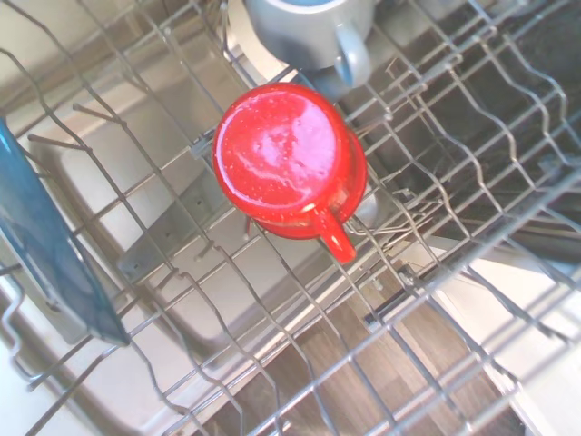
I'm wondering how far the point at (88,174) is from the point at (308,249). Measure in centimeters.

28.9 cm

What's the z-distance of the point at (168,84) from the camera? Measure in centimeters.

69.2 cm

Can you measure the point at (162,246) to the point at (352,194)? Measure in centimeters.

16.7 cm

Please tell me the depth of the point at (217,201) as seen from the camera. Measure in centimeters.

42.9 cm

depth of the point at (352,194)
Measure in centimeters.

34.8 cm

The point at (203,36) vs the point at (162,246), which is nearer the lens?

The point at (162,246)

